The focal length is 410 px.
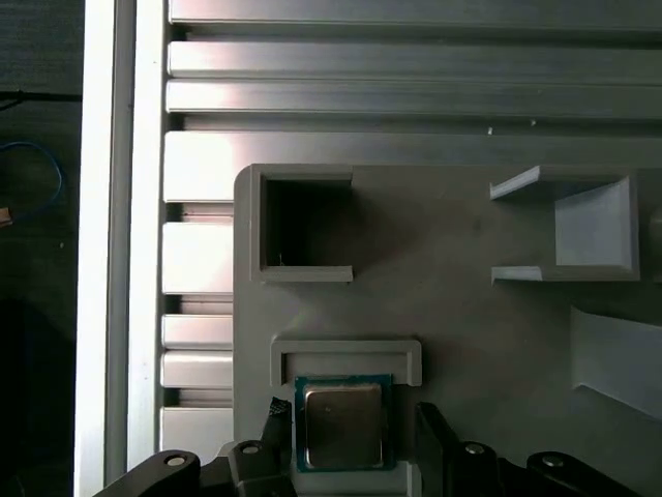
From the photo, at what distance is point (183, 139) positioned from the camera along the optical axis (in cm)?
17.8

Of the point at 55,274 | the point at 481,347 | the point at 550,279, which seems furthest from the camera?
the point at 55,274

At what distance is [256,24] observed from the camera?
0.18 m

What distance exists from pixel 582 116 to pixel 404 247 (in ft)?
0.33

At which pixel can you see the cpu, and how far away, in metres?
[342, 425], 0.154 metres

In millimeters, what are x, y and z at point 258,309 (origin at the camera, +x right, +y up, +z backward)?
(-30, -23, -169)

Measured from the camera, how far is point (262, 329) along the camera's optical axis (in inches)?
6.65

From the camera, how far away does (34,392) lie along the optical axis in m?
1.02

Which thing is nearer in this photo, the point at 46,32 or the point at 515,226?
the point at 515,226

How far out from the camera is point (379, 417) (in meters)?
0.15

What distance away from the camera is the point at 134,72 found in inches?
7.07

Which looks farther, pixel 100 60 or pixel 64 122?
pixel 64 122

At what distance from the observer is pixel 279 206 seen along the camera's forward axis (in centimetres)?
15.9

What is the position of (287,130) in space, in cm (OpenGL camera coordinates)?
(-2.0, 5.4, -18.1)

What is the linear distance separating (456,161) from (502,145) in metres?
0.02

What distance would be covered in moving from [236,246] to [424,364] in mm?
92

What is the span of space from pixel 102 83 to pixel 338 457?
185 mm

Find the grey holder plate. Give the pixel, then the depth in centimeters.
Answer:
[464, 311], 17.0 centimeters

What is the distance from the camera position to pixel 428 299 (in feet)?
0.56
